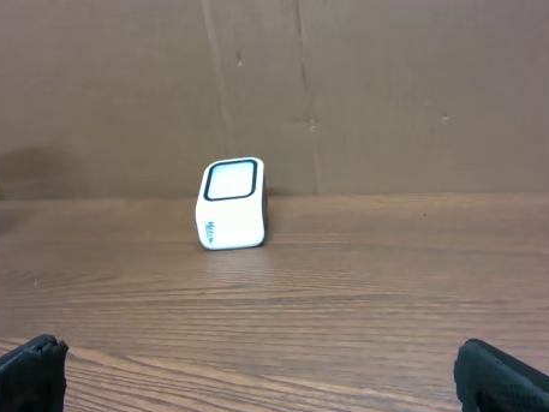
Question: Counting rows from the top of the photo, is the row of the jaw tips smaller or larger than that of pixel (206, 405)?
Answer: smaller

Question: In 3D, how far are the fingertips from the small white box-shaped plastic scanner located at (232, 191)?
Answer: 442 mm

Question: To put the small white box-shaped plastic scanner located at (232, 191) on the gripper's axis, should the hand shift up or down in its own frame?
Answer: down

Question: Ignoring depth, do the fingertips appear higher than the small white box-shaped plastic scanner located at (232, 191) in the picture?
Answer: no

